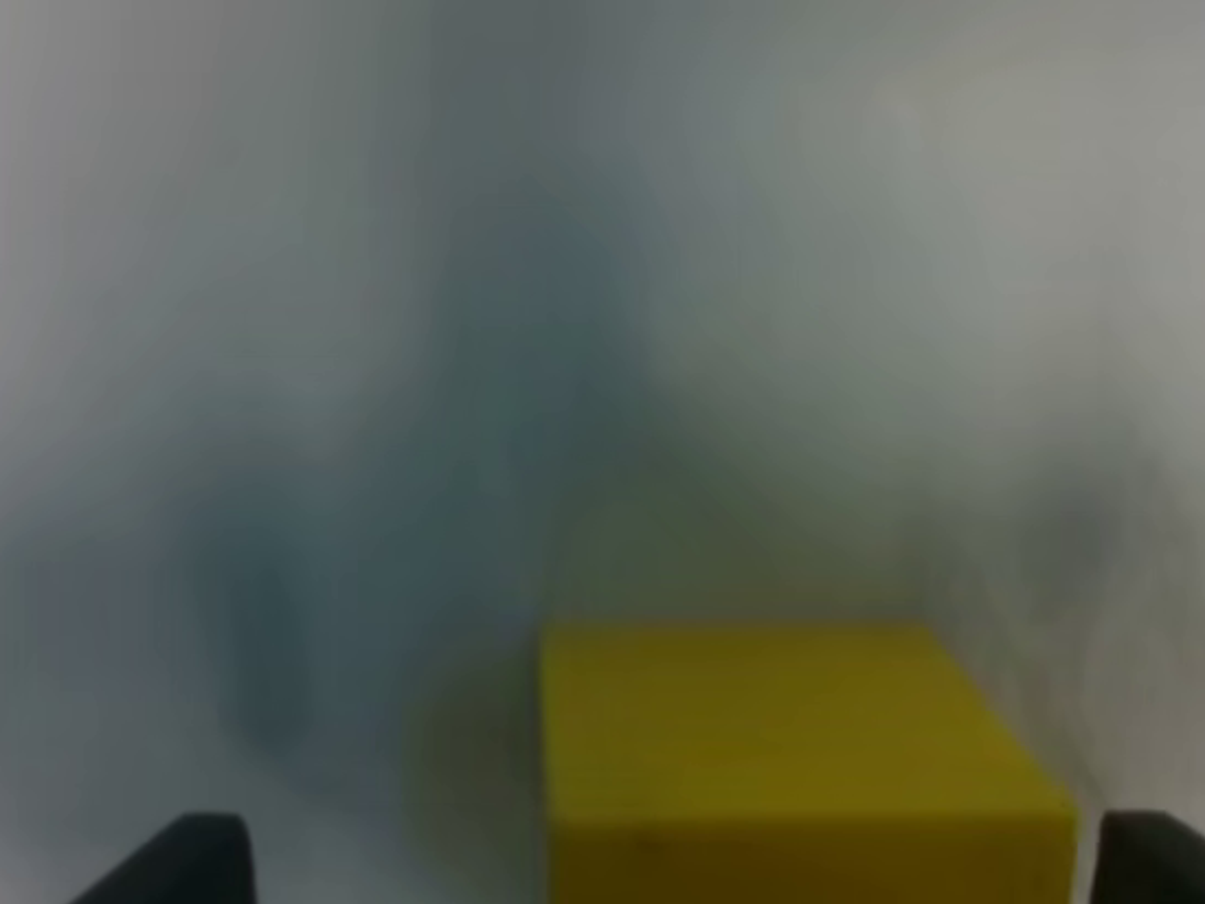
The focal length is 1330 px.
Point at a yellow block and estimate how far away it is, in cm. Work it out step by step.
Position in the image: (811, 854)
Opposite edges: (552, 840), (1072, 840)
Apparent size = 1072 − 552 = 520 px
Real size ≈ 4.1 cm
Distance = focal length × real size / apparent size = 1330 × 4.1 / 520 = 10.5 cm
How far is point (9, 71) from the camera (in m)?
0.117
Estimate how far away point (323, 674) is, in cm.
13.6
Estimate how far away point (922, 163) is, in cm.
12.5
